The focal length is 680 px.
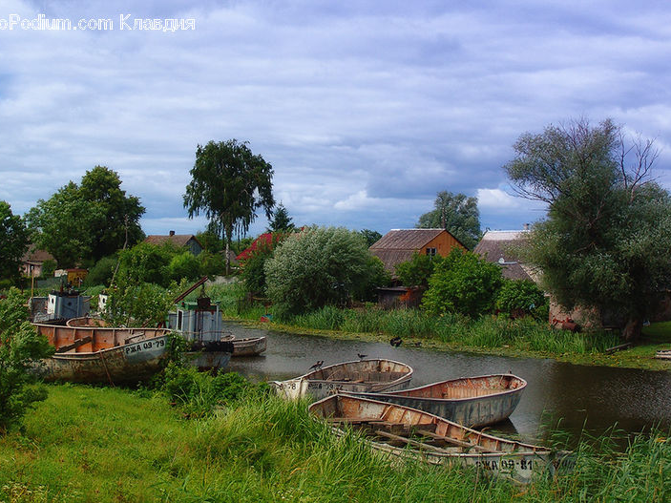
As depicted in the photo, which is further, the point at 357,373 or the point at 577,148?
the point at 577,148

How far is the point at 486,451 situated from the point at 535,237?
69.4 ft

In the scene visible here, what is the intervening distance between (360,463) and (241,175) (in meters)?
52.1

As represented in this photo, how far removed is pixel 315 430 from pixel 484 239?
133 ft

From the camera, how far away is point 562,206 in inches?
1194

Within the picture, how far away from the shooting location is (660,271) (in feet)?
96.4

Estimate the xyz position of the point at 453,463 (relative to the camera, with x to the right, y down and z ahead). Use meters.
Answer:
(1.86, 3.33, 10.80)

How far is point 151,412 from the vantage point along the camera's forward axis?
1368cm

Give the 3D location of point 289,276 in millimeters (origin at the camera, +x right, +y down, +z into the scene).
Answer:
(-2737, 1477, 40319)

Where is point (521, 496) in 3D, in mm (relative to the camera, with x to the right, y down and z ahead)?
(2689, 3553, 9988)

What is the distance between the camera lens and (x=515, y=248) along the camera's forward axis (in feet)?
107

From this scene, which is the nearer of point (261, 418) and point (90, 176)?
point (261, 418)

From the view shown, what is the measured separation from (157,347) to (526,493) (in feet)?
33.0

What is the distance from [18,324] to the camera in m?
11.8

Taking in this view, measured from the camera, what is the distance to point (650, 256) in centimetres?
2847

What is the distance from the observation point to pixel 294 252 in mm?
41207

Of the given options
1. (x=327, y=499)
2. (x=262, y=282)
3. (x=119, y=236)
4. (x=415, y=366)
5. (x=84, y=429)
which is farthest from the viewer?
(x=119, y=236)

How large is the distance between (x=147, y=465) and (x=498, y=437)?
6.11 meters

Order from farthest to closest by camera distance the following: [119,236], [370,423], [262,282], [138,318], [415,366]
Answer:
[119,236] > [262,282] > [415,366] > [138,318] > [370,423]

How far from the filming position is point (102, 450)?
991cm

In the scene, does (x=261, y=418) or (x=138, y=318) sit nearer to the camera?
(x=261, y=418)

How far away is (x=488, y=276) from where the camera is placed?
3422 centimetres

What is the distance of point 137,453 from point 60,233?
59813 millimetres
